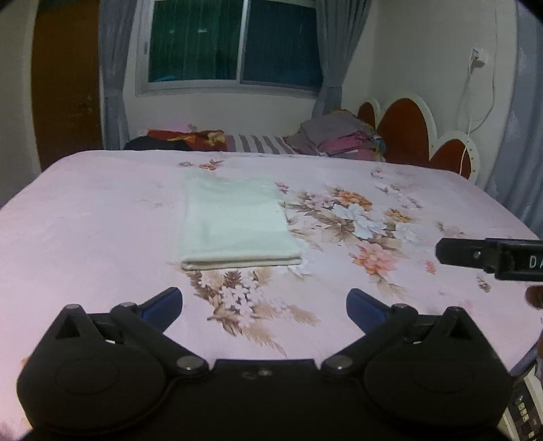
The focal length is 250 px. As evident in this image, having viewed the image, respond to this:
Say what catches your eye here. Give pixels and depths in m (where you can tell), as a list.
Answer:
- red scalloped headboard (403, 132): 1.458 m
- pink floral bed sheet (101, 221): 0.400 m
- striped cloth (257, 144): 1.803 m
- small cream-white garment (234, 223): 0.322 m
- red patterned cloth (190, 137)
- window (234, 44)

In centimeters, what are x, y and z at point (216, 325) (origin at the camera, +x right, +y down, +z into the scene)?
(-4.9, 8.9, 22.1)

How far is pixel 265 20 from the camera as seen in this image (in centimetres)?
153.2

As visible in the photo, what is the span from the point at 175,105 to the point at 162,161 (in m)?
1.447

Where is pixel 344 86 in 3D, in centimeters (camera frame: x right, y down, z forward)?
(66.1, -125.5, 188.6)

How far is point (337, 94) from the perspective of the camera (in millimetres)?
1892

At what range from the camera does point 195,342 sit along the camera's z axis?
0.203 m

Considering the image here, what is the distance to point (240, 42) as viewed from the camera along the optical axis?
162.0 cm

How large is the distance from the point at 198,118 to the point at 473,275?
2052 millimetres

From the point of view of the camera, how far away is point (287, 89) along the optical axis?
6.181 ft

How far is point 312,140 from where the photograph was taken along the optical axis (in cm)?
169.4

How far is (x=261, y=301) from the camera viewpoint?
24.9 cm

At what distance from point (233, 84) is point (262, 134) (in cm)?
50.4

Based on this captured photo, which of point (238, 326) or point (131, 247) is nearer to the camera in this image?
point (238, 326)

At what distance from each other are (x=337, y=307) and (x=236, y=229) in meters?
0.152

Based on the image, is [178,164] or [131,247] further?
[178,164]

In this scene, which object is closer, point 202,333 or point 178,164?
point 202,333

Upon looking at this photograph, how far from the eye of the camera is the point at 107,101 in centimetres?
146.8
